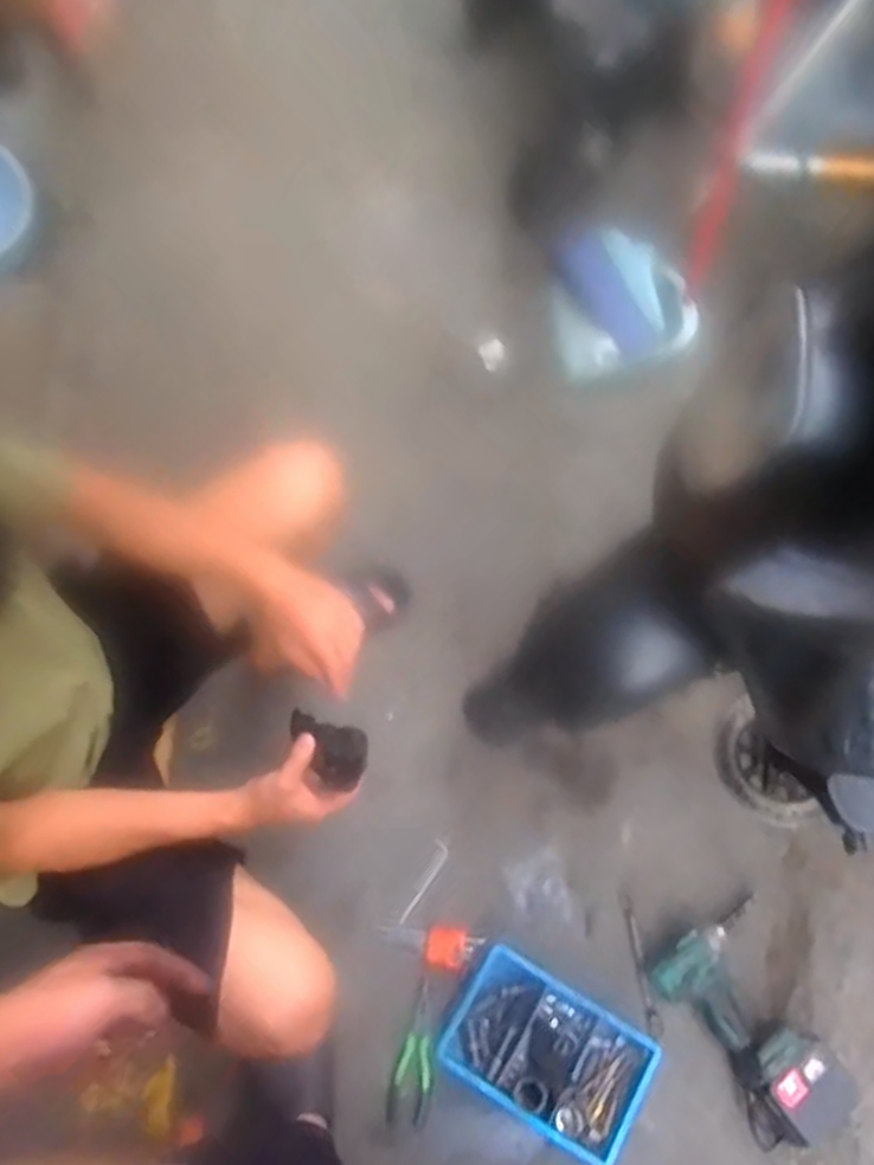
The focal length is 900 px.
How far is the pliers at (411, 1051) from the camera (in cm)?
123.7
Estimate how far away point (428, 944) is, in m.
1.31
